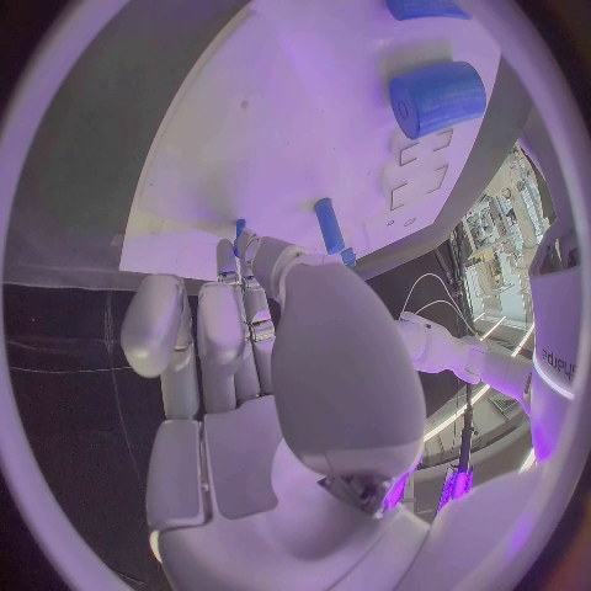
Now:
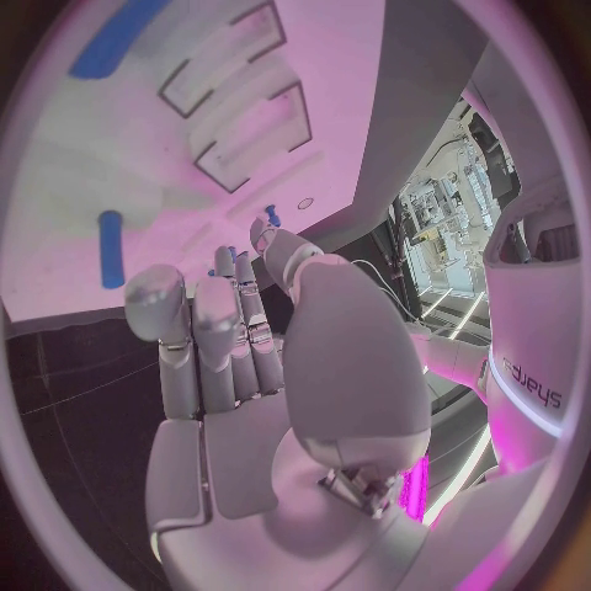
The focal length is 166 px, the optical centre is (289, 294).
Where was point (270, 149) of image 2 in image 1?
[421, 189]
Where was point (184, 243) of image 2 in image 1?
hidden
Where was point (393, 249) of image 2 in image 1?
[453, 267]
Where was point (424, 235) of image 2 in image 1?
[479, 256]
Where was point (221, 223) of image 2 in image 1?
[359, 227]
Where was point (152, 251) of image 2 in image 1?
[305, 237]
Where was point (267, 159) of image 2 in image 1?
[417, 194]
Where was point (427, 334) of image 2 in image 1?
[485, 348]
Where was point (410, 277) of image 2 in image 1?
[466, 299]
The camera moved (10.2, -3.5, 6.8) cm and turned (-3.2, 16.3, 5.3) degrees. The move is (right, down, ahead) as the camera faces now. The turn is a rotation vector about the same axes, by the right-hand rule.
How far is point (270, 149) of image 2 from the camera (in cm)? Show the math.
In image 1: (421, 189)
Lens distortion: too large to triangulate
Depth ≈ 8.9 cm
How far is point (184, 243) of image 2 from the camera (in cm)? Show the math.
In image 1: hidden, so can't triangulate
Depth ≈ 16.2 cm
